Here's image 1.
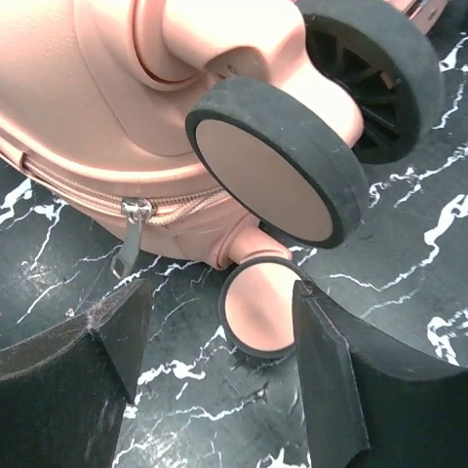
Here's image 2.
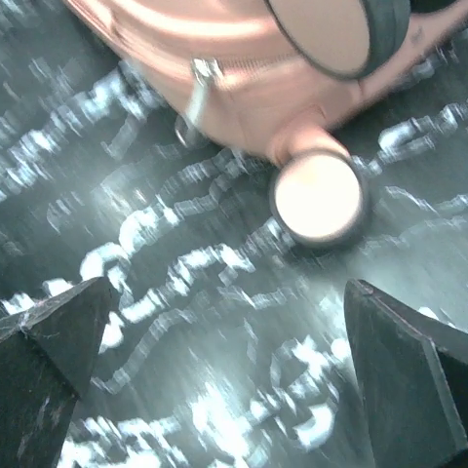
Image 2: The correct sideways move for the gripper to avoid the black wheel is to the left.
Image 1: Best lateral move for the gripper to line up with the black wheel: right.
